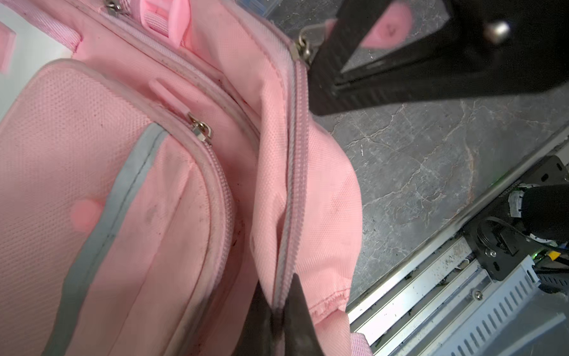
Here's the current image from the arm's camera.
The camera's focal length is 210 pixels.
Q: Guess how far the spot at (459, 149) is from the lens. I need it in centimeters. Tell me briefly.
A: The distance between the lens and the spot at (459, 149) is 30.2 centimeters.
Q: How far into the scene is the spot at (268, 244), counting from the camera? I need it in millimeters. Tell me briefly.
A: Along the camera's viewing axis, the spot at (268, 244) is 75 millimeters out.
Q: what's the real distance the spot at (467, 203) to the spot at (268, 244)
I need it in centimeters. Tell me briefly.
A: The estimated distance from the spot at (268, 244) to the spot at (467, 203) is 33.0 centimeters.
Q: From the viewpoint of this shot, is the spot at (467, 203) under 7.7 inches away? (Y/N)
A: N
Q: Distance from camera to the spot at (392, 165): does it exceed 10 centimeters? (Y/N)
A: Y
